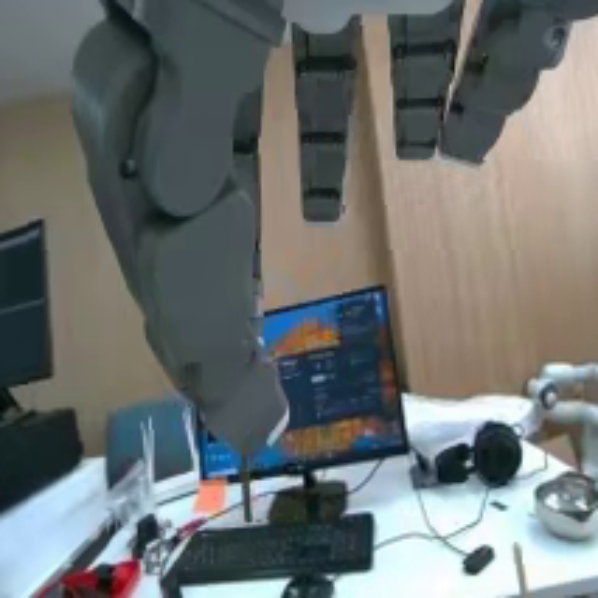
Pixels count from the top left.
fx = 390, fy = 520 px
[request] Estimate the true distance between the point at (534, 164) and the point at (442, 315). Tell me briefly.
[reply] I'd say 101 cm.
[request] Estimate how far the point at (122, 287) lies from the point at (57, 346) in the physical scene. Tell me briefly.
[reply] Best guess: 55 cm.
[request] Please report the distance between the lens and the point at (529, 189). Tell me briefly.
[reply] About 249 cm.
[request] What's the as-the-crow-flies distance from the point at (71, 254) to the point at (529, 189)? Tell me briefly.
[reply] About 318 cm apart.
